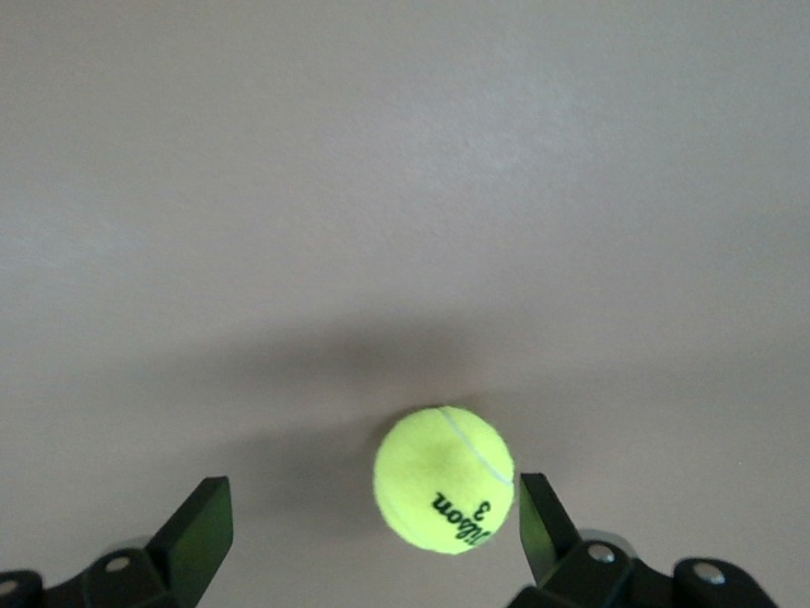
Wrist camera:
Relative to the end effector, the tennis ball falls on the right.
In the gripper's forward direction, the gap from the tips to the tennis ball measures two inches.
